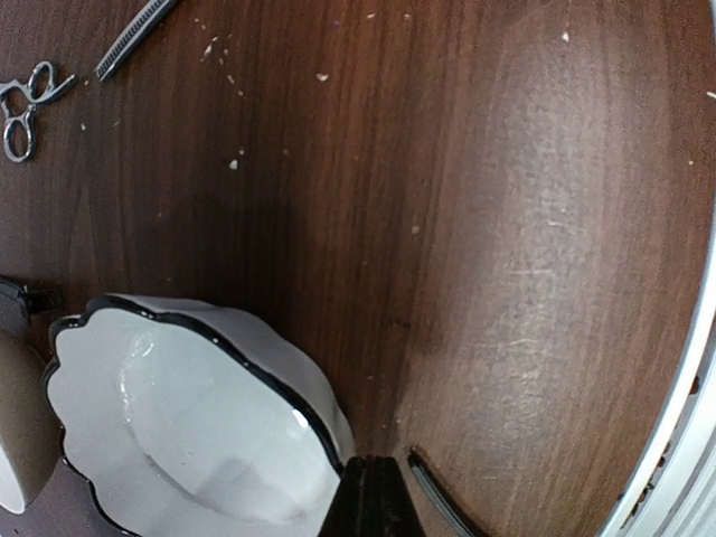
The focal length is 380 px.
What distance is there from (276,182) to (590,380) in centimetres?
13.9

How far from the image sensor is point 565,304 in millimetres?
121

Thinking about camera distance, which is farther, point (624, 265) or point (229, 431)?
point (229, 431)

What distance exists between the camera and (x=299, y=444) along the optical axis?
0.133m

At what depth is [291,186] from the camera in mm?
126

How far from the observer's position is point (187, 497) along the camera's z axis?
0.148 metres

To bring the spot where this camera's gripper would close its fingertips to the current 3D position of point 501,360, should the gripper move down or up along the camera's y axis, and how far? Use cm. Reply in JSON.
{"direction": "up", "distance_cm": 2.4}

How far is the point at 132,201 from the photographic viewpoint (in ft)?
0.446

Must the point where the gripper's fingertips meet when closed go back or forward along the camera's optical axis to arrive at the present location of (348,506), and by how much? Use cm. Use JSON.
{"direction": "back", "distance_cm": 2.5}

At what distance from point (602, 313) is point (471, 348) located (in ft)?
0.168

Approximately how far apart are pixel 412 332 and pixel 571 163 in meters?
0.081

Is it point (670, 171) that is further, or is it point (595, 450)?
point (595, 450)

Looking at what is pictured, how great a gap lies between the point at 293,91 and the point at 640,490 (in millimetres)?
235

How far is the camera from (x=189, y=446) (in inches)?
5.55

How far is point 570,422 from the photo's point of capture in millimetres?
130

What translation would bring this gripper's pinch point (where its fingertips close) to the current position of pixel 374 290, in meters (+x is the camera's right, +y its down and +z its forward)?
(0.001, -0.049, 0.036)

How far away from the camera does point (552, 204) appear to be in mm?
114

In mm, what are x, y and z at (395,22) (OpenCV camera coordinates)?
(10, -88, 108)

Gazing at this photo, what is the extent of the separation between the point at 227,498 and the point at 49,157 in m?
0.192

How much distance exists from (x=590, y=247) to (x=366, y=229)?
0.079m

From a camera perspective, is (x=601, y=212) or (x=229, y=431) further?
(x=229, y=431)

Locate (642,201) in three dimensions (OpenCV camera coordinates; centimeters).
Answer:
(9.9, -2.8, 10.9)

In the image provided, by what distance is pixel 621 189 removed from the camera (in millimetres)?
109

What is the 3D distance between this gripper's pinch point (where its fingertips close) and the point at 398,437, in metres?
0.051

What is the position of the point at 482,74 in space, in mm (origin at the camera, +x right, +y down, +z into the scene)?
(38, -68, 108)
